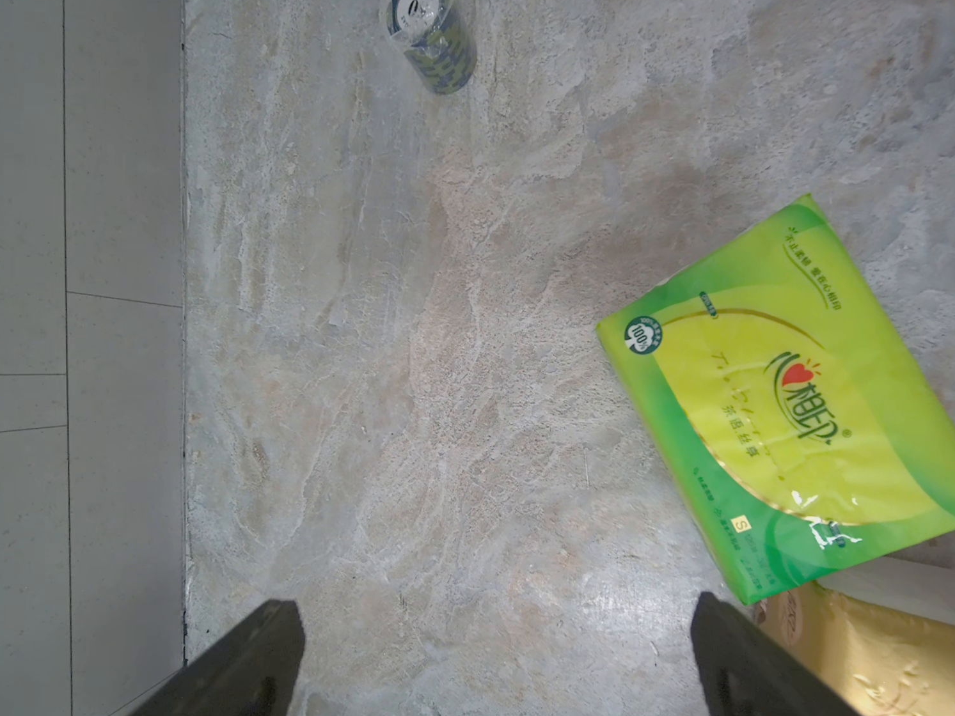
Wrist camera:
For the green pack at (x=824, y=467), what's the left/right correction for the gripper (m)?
The left/right displacement of the green pack at (x=824, y=467) relative to the tool tip is 0.124 metres right.

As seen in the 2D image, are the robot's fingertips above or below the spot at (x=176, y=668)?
The robot's fingertips appear above the spot at (x=176, y=668) in the 2D image.

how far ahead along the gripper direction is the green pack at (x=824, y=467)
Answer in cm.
The axial distance from the jaws to the green pack at (x=824, y=467) is 6.8 centimetres.

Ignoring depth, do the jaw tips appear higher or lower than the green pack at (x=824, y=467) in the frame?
In the frame, the jaw tips appear lower than the green pack at (x=824, y=467).

